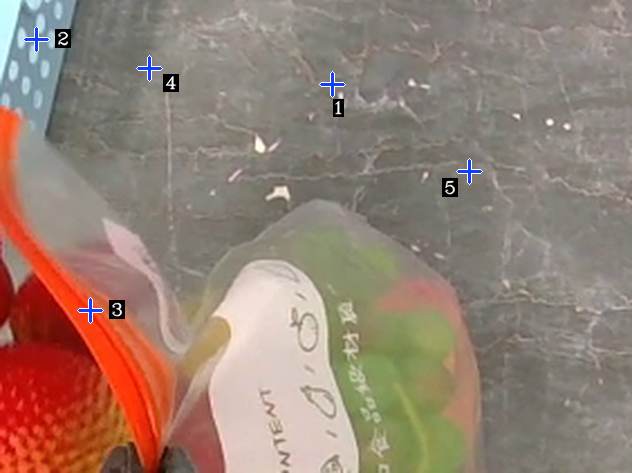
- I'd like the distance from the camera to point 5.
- 40.3 centimetres
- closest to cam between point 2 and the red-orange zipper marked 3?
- the red-orange zipper marked 3
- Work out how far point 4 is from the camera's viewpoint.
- 42.7 centimetres
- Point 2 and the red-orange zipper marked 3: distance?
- 27.5 centimetres
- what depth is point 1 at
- 41.8 centimetres
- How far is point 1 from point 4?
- 8.8 centimetres
